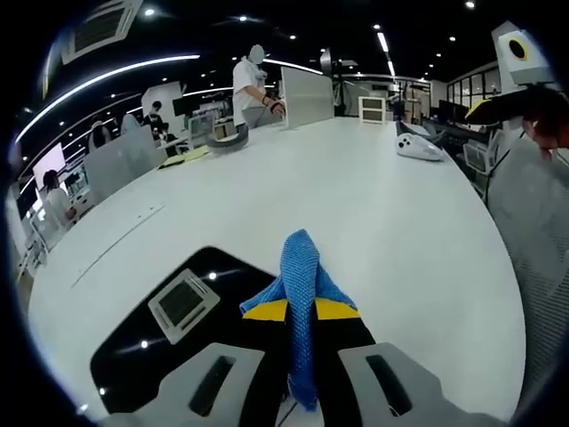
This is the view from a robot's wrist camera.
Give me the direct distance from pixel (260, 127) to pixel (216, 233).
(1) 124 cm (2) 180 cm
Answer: 1
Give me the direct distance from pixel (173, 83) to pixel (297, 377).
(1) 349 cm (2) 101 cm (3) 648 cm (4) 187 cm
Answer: 3
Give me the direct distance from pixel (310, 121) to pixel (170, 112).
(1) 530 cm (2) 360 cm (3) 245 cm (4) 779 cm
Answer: 1
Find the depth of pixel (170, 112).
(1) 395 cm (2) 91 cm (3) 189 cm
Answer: 1
